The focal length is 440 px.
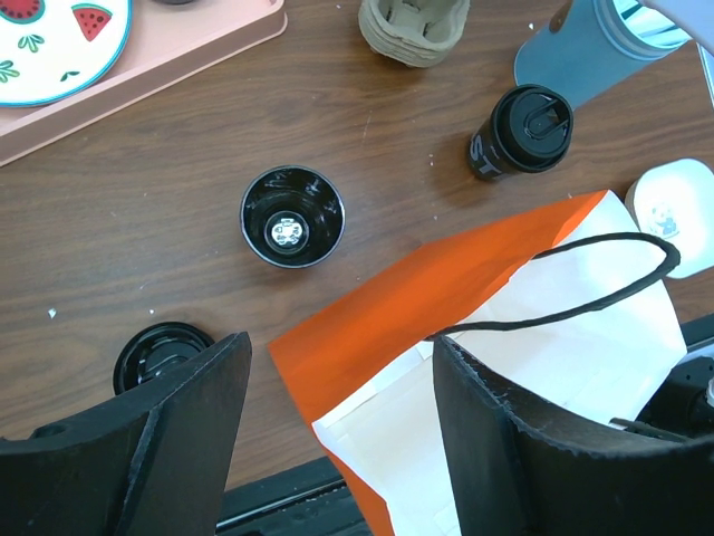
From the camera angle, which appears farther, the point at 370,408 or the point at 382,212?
the point at 382,212

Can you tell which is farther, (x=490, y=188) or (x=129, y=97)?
(x=490, y=188)

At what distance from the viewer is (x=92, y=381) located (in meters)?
0.414

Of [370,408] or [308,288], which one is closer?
[370,408]

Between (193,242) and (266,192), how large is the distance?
0.361 feet

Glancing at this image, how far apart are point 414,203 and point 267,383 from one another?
25.7 centimetres

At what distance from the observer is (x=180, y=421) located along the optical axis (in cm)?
9.0

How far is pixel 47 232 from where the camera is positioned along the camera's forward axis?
1.358 ft

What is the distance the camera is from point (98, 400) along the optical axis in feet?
1.360

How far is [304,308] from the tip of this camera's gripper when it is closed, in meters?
0.324

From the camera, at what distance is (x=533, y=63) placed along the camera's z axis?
515mm

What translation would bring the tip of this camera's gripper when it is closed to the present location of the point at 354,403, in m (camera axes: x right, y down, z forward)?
(0.004, 0.036, 0.050)

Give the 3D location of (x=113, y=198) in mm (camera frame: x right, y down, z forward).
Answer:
(-250, -73, 429)

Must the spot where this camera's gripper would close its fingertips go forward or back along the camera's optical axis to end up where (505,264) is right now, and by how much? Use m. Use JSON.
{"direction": "forward", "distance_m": 0.093}

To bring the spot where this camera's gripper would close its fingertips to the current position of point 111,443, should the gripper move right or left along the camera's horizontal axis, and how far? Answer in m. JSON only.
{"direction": "left", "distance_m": 0.030}

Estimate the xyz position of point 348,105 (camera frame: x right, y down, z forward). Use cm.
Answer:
(-1.8, -18.9, 49.4)

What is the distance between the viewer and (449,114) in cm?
52.3

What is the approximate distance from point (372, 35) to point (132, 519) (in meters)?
0.466

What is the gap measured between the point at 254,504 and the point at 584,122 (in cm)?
60.6

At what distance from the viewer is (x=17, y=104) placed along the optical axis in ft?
1.263

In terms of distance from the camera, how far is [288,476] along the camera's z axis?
45.2 cm

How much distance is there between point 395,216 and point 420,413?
1.041ft

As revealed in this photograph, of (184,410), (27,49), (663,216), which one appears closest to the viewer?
(184,410)

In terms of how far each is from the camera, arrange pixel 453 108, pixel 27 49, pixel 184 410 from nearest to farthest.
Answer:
pixel 184 410 < pixel 27 49 < pixel 453 108

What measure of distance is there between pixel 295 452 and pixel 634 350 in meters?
0.339

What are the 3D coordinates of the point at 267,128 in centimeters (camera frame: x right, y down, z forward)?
(-10.5, -15.4, 47.0)

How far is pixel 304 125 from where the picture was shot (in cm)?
48.0
